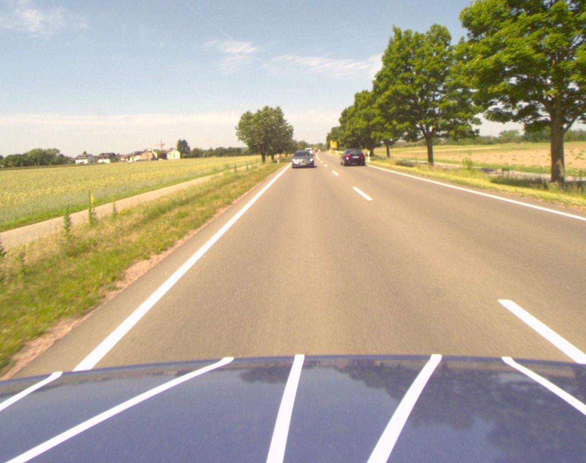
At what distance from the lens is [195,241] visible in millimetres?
7778

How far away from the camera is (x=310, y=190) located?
15.9 meters

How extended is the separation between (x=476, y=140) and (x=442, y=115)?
2917mm

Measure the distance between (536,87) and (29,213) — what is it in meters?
21.0

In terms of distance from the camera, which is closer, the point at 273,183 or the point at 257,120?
the point at 273,183

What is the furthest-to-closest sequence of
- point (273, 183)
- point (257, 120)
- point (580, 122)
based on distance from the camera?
point (257, 120) → point (273, 183) → point (580, 122)

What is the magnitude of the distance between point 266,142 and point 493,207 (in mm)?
44410

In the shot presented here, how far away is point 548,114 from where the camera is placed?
14.8m

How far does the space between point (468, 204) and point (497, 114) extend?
7.01 metres

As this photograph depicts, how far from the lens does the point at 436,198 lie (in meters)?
12.5

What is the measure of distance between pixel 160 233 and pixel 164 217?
2756 millimetres

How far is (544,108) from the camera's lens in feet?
49.0

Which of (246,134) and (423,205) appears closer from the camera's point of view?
(423,205)

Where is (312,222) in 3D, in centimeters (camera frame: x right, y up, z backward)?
(45, 22, -920)

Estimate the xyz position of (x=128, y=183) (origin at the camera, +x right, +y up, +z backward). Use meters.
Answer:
(-11.53, 3.42, -28.48)

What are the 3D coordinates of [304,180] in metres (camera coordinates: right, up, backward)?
(0.62, 2.75, -21.28)

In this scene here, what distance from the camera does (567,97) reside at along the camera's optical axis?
1346 centimetres

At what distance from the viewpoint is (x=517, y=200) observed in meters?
11.7

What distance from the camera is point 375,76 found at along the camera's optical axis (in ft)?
93.3

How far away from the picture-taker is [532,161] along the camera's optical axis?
3944cm

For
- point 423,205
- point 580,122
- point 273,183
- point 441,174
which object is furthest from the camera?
point 441,174

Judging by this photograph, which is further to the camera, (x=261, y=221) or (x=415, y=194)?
(x=415, y=194)

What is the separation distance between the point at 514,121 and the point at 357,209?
8953 millimetres
